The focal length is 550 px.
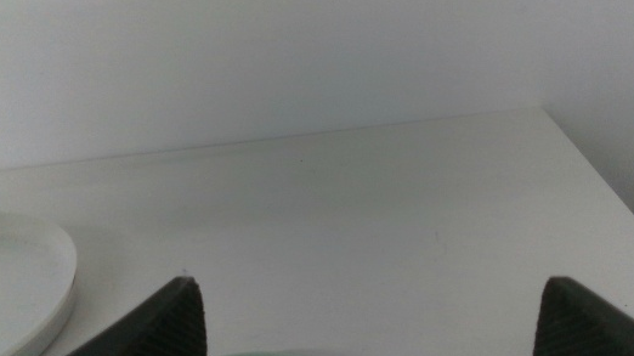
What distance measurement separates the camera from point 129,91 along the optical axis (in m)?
0.632

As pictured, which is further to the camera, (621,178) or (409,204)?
(621,178)

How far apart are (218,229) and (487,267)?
0.236 meters

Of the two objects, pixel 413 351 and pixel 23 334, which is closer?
pixel 413 351

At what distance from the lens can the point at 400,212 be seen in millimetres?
479

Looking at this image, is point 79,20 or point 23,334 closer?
point 23,334

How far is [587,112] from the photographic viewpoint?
2.073ft

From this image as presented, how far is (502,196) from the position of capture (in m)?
0.478

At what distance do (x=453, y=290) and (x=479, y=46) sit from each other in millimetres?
325

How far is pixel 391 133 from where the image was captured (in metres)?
0.629

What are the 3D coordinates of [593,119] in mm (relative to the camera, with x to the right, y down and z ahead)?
(323, -68, 636)

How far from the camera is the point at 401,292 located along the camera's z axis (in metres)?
0.384

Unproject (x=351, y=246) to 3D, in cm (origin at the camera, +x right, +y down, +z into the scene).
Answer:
(2.8, 5.5, 44.1)

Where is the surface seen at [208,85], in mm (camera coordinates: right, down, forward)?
(-123, -105, 626)

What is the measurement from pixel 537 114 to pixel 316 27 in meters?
0.270

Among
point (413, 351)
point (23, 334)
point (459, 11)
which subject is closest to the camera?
point (413, 351)

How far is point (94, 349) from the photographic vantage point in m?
0.087

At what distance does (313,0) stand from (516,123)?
26.1 cm

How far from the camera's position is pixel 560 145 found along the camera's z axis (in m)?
0.549

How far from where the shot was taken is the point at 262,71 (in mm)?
617

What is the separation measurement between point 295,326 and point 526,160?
0.295 meters

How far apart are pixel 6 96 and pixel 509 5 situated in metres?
0.567

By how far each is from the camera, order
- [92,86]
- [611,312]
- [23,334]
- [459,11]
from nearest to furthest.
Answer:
[611,312] → [23,334] → [459,11] → [92,86]
